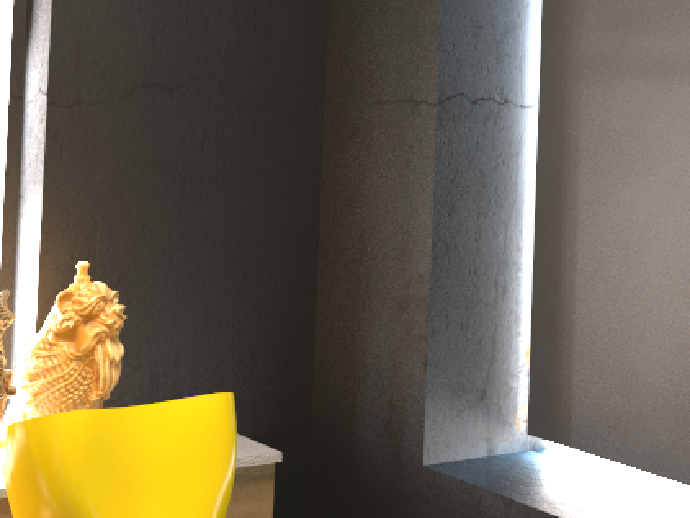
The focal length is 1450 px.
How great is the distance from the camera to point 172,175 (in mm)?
5093

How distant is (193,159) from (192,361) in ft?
2.35

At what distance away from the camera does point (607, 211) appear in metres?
4.82

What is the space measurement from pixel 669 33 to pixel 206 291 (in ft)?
6.11

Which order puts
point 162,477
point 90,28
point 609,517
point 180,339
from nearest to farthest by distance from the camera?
point 162,477, point 609,517, point 90,28, point 180,339

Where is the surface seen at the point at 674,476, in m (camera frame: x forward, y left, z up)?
(4.64, -1.02, -0.67)

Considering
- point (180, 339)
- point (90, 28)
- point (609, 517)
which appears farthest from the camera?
point (180, 339)

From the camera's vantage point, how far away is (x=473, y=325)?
16.6ft

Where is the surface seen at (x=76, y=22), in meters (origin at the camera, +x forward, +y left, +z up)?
(4.81, 0.91, 0.79)

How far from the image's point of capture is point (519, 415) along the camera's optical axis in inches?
205

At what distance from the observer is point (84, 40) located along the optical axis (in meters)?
4.84

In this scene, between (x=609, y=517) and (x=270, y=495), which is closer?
(x=609, y=517)

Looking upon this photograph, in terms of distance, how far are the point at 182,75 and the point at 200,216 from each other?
1.66 feet

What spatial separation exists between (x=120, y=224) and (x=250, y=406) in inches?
34.1

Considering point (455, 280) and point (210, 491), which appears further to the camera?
point (455, 280)

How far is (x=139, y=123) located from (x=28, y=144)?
381mm

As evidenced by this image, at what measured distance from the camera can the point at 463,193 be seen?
16.3 ft

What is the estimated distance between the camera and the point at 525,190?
5123 mm

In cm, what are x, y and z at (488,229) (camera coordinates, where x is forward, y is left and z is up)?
(504, -49, 10)

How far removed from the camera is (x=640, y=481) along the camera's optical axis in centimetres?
490

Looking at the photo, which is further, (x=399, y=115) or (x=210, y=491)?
(x=399, y=115)

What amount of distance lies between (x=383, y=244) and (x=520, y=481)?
3.04 ft

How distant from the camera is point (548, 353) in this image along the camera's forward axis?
5090mm
